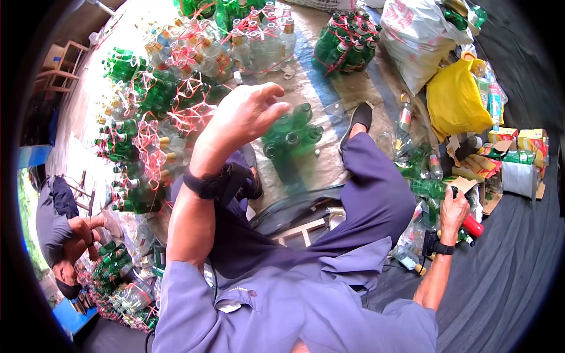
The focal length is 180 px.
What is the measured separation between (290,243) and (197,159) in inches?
26.40

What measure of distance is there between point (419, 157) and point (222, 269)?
0.830 m

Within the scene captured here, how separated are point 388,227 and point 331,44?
2.096 ft

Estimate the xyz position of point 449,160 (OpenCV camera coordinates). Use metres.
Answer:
(0.900, -0.094, 0.769)

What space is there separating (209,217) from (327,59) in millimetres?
682

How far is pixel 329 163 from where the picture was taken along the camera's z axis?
77.2 centimetres

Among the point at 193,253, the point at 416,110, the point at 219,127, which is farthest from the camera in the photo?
the point at 416,110

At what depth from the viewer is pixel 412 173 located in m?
0.718

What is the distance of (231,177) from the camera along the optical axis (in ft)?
0.881

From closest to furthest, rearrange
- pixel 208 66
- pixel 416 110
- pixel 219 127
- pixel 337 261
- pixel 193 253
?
1. pixel 219 127
2. pixel 193 253
3. pixel 337 261
4. pixel 208 66
5. pixel 416 110

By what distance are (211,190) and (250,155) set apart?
1.582ft

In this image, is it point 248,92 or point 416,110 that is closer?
point 248,92

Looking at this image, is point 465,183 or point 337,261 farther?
point 465,183

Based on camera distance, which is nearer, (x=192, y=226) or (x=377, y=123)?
(x=192, y=226)

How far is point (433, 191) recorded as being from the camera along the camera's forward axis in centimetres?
52.0

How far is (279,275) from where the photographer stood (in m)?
0.374

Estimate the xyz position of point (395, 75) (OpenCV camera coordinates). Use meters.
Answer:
(0.524, -0.526, 0.726)

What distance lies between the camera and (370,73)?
2.358ft

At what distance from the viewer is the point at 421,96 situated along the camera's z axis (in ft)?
2.370

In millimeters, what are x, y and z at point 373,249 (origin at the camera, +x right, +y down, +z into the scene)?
(175, 163, 357)

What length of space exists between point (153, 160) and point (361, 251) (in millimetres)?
683

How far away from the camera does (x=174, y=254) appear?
228mm

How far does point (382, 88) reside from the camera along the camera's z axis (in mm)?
728
